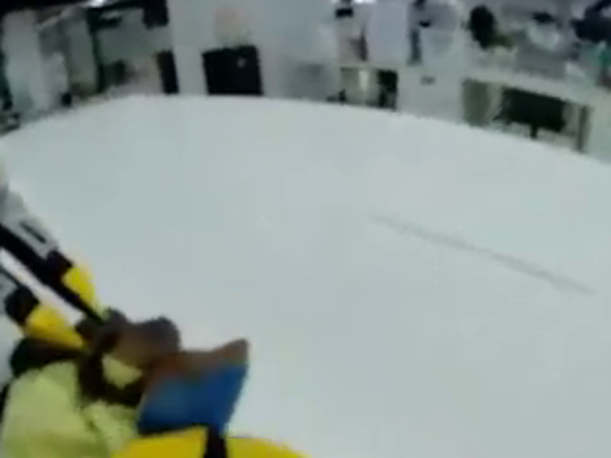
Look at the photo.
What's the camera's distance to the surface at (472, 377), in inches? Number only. 11.6
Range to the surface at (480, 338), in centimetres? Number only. 33.2
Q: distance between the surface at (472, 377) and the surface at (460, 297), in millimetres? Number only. 104
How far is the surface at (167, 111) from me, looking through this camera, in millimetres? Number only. 1283
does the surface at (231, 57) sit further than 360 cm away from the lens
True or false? false
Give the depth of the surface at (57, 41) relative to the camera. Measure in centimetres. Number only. 429.6
